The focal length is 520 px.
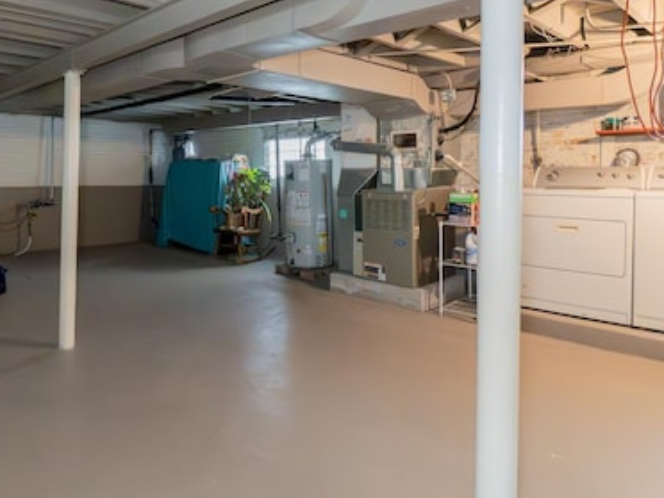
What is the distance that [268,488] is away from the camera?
2.19 m

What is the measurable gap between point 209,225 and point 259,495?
6023 mm

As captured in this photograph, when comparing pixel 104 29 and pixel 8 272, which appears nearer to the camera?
pixel 104 29

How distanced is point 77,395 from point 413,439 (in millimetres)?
1822

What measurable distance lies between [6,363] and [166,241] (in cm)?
544

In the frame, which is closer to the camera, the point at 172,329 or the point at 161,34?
the point at 161,34

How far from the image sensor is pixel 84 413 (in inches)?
105

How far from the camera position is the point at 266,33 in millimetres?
2813

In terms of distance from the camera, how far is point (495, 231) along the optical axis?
1600 millimetres

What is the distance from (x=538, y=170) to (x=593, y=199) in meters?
0.88

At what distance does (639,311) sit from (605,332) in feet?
0.88

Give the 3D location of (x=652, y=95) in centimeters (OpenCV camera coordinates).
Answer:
(224, -113, 418)

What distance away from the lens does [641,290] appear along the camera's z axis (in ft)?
14.0

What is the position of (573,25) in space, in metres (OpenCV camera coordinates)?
(1.57, -1.51, 3.76)

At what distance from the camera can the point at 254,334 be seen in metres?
4.17

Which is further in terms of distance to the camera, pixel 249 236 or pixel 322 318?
pixel 249 236

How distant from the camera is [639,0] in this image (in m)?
3.28

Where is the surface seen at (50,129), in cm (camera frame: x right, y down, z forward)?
(-435, -185, 736)

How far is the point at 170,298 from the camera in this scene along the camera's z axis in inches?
203

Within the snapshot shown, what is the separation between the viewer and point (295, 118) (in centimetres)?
704

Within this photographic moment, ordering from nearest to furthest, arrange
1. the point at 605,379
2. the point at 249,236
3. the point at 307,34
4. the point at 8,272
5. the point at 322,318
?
the point at 307,34
the point at 605,379
the point at 322,318
the point at 8,272
the point at 249,236

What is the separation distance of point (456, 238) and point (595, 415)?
2.84 metres

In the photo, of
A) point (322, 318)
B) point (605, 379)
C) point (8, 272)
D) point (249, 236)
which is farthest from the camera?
point (249, 236)
